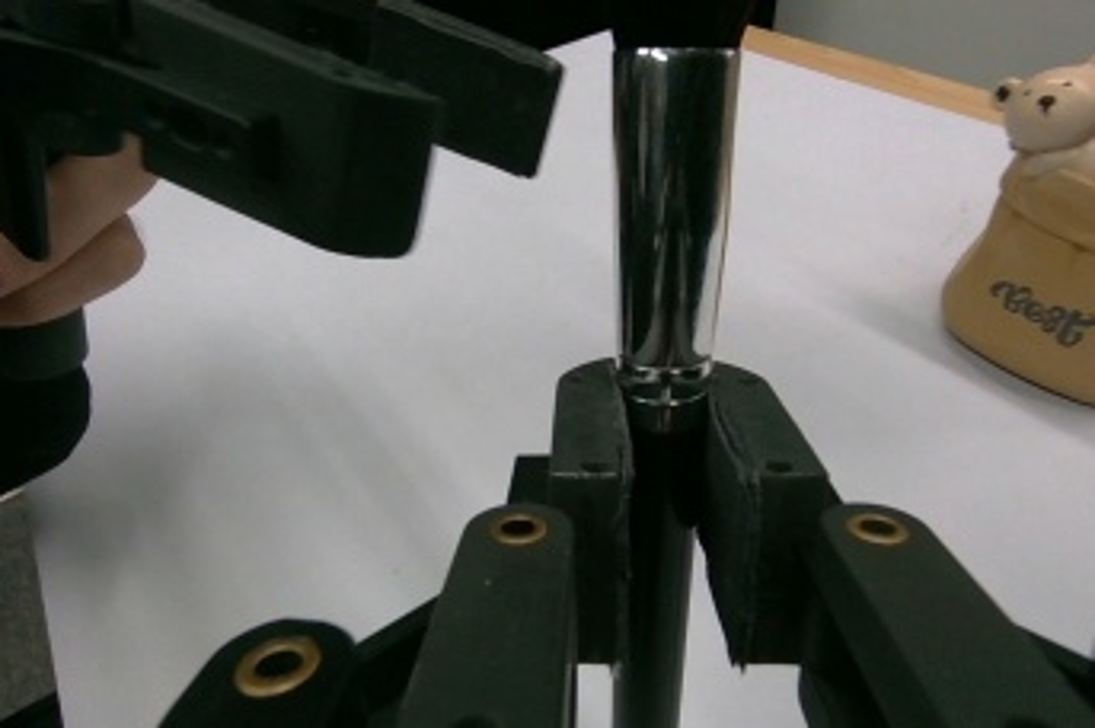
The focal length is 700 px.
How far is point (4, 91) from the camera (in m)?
0.089
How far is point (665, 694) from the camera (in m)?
0.099
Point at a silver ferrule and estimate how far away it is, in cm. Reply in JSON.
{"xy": [672, 81], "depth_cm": 6.5}
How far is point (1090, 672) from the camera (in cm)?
5.7
